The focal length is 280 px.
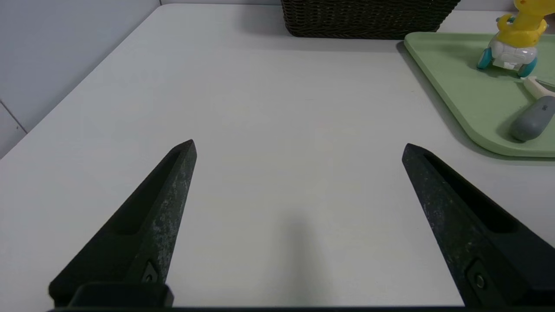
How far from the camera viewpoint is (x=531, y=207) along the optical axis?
213mm

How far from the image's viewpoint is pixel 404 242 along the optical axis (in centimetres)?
19.1

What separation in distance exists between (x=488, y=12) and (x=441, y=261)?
586 millimetres

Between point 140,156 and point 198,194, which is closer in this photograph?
point 198,194

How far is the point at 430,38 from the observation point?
16.86 inches

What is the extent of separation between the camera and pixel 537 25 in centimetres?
32.8

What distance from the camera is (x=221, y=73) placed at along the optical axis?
14.03 inches

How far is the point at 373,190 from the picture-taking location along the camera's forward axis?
22.4 cm

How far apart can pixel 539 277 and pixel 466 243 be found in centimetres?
1.9

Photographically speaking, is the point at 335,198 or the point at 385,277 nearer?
the point at 385,277

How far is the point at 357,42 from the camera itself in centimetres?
43.2

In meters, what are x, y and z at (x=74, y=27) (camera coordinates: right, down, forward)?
(-0.247, -0.159, 0.337)

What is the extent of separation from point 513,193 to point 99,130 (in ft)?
1.23

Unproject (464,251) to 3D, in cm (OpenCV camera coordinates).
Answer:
(5.6, 2.8, 8.3)

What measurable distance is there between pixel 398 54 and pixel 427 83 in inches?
3.14

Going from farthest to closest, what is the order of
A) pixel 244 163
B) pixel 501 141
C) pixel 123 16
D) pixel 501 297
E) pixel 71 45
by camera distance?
pixel 123 16 → pixel 71 45 → pixel 501 141 → pixel 244 163 → pixel 501 297

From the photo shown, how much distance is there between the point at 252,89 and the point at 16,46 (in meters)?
0.23

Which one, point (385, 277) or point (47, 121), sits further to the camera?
point (47, 121)

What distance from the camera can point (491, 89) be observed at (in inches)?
13.05

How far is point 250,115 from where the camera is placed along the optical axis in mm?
292

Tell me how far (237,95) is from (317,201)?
0.17 m

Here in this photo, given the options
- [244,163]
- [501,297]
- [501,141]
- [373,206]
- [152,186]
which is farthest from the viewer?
[501,141]

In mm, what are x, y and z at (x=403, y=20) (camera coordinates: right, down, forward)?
(189, -205, 412)
